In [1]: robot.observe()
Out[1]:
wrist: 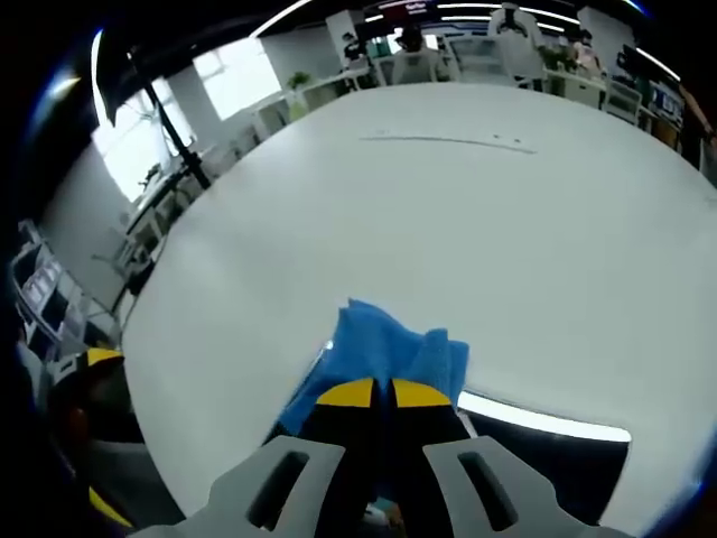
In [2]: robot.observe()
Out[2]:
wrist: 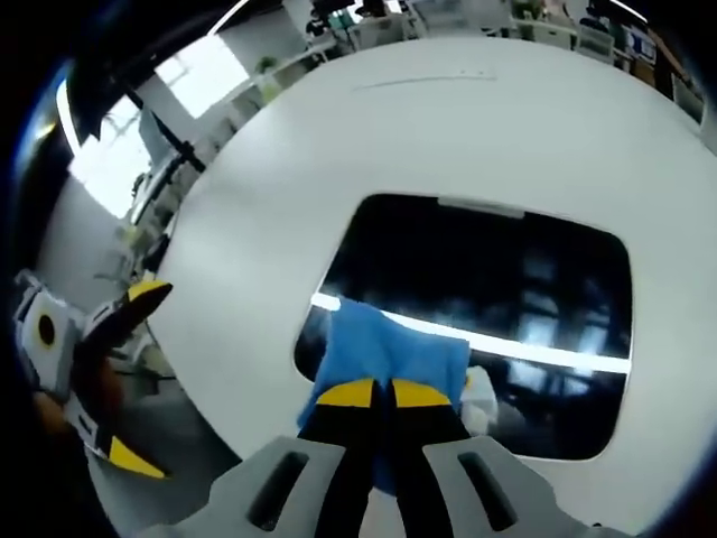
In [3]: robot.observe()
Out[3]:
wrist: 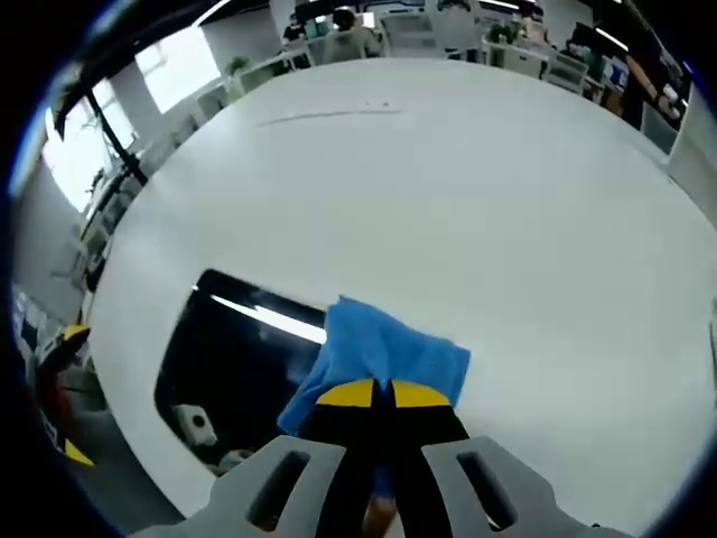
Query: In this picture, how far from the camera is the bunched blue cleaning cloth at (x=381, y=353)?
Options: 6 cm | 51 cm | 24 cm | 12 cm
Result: 12 cm
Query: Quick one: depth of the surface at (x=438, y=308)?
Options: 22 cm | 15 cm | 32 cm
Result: 15 cm
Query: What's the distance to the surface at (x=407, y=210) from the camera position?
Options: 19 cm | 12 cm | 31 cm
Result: 19 cm
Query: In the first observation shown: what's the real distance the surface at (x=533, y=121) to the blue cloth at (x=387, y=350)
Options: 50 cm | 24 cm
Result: 50 cm
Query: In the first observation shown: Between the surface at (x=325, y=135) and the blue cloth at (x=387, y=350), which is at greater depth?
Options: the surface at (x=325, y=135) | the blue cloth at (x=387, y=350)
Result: the surface at (x=325, y=135)
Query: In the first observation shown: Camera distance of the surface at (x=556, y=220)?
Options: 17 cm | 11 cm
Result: 17 cm
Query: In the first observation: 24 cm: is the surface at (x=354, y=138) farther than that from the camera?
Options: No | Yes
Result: Yes
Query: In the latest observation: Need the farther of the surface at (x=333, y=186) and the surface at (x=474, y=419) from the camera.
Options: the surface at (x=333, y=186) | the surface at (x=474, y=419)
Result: the surface at (x=333, y=186)
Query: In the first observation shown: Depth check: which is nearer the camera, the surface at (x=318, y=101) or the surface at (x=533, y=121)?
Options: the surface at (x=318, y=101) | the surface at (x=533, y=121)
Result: the surface at (x=533, y=121)
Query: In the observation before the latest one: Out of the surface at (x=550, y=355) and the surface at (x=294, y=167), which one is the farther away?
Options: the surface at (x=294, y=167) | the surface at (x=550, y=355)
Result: the surface at (x=294, y=167)
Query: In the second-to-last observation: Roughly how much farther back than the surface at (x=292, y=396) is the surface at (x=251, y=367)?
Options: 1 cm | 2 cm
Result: 2 cm
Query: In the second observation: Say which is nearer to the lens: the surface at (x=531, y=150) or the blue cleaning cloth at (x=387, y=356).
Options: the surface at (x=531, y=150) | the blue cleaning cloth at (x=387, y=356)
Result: the blue cleaning cloth at (x=387, y=356)
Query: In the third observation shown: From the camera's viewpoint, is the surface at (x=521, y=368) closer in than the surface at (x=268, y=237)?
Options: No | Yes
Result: Yes
